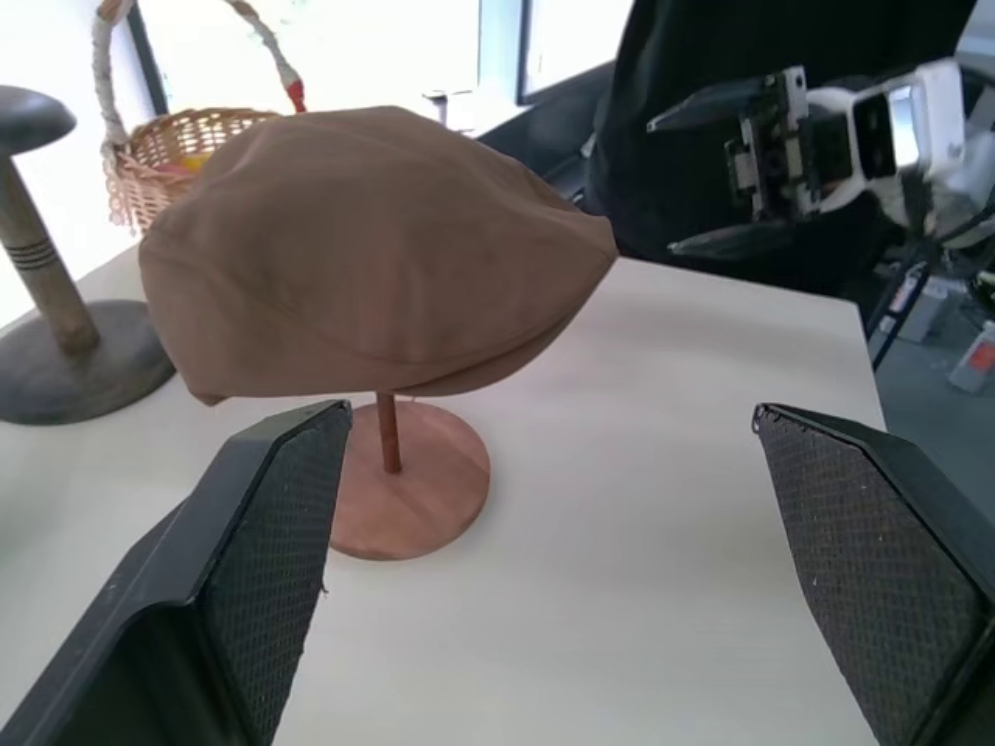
1. How far is the hat stand @ (415,470) located from the brown cap @ (364,249)? A rough figure will do.
Roughly 0.21 m.
2. Please, the length of the brown cap? A rough figure will do.
That's around 0.22 m.
3. When you look at this photo, can you tell me which of the two, the brown cap or the hat stand @ (415,470), is positioned farther away from the camera that took it?
Farther: the hat stand
